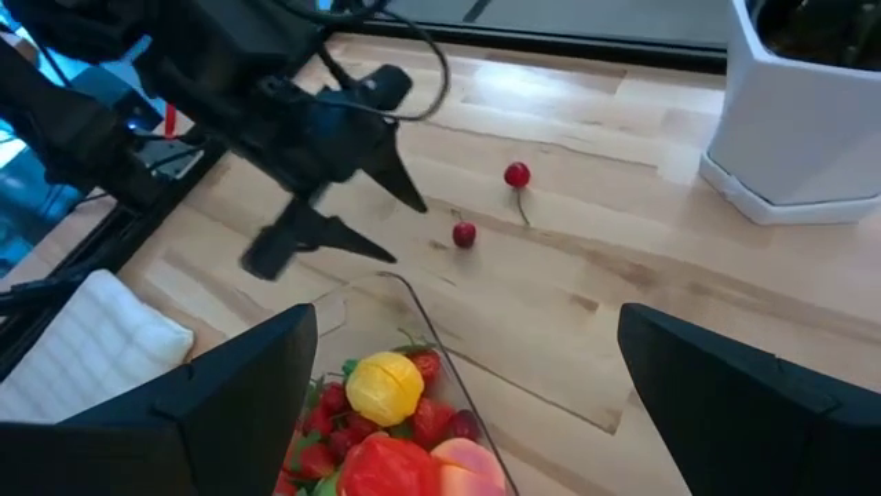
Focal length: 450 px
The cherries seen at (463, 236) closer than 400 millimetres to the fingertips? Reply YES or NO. YES.
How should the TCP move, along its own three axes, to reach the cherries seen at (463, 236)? Right by 11 millimetres, then down by 79 millimetres, then forward by 285 millimetres.
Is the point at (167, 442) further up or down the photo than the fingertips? Down.
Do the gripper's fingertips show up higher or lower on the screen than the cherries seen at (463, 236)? Lower.
